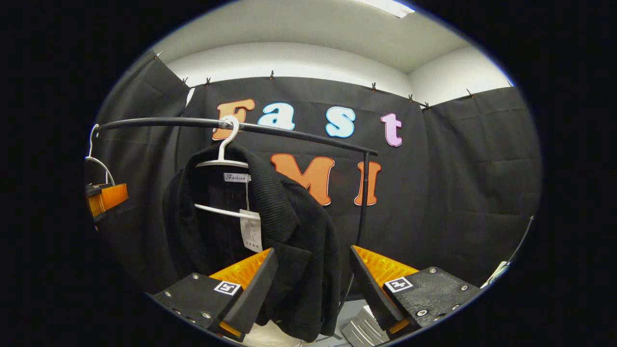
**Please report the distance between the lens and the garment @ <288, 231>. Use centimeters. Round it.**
About 20 cm

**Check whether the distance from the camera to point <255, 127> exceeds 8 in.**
Yes

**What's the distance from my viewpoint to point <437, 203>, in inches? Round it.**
About 35 in

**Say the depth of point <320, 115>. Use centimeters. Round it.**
About 96 cm

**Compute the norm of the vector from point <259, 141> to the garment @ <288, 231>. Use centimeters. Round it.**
About 85 cm

